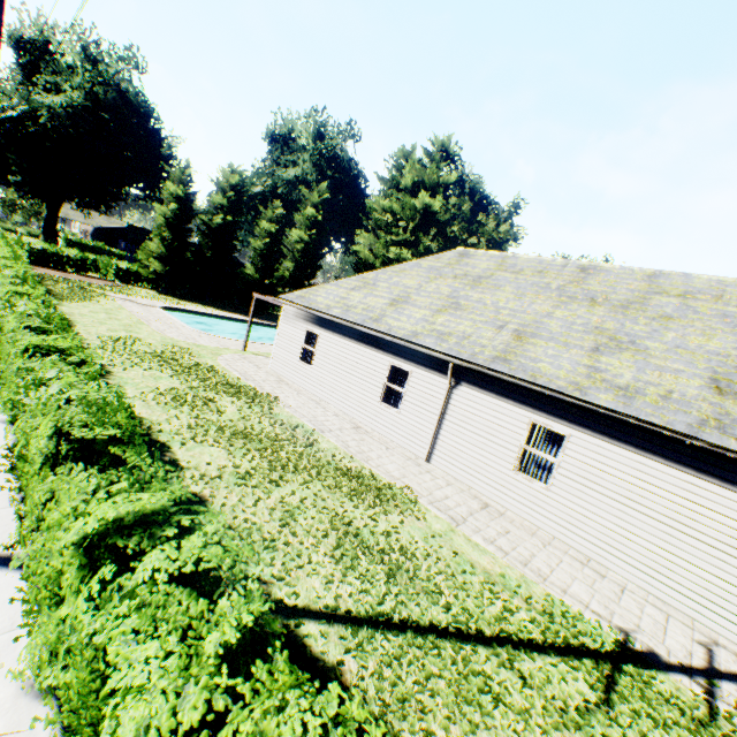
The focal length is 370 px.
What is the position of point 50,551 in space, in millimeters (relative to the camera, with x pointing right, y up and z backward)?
(-2996, -1717, -3467)

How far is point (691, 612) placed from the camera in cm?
735

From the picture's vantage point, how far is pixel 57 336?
739 cm

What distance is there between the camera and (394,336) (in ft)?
41.2

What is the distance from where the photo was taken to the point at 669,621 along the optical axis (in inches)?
278

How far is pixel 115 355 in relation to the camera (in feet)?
44.1

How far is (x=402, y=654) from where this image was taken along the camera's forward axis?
4.74 meters

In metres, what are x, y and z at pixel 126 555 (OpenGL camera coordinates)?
(-2.47, -1.91, -3.76)

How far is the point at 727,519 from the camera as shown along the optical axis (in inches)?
279

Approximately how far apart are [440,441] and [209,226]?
3456 cm

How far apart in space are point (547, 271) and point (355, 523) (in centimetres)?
1153

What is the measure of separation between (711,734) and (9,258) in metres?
26.9

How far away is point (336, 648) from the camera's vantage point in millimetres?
4617

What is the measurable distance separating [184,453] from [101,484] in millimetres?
4558

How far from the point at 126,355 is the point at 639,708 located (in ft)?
53.4

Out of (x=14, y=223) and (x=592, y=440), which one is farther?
(x=14, y=223)

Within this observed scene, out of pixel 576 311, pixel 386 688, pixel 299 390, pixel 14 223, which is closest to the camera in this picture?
pixel 386 688

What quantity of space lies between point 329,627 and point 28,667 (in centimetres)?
309

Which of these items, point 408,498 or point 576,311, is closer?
point 408,498

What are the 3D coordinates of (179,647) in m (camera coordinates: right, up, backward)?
(-1.23, -1.81, -2.39)

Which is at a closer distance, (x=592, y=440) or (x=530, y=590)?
(x=530, y=590)

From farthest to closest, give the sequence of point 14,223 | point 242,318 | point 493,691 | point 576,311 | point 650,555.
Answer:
point 14,223 → point 242,318 → point 576,311 → point 650,555 → point 493,691

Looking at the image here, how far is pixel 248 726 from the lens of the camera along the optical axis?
2.01m
